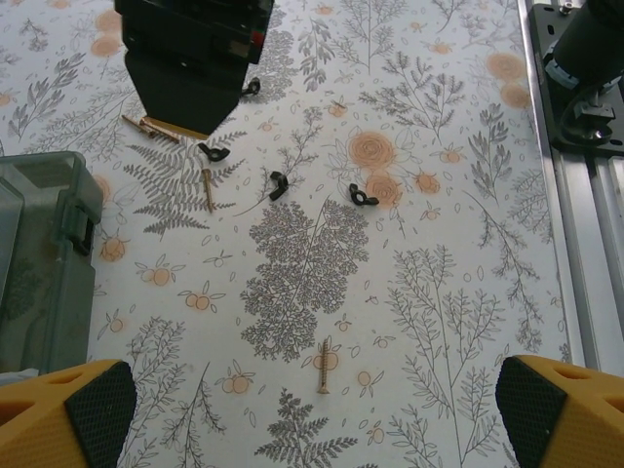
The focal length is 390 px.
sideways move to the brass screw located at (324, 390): Right by 0.3 inches.
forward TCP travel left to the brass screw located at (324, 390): 4.2 inches.
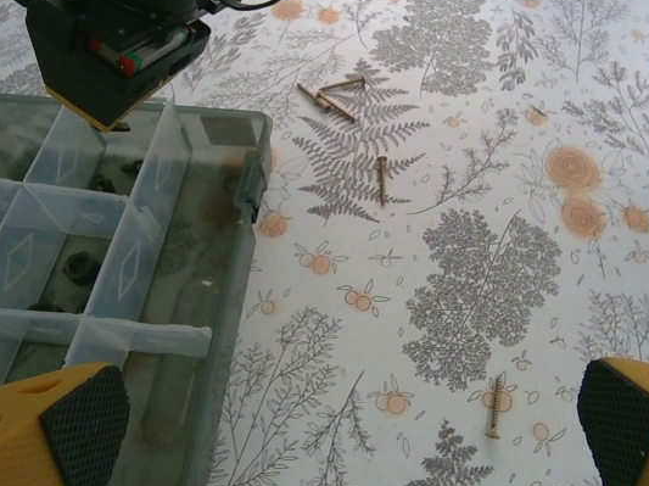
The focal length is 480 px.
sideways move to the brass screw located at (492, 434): Right by 3.1 inches.
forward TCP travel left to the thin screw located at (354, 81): 13.1 inches.
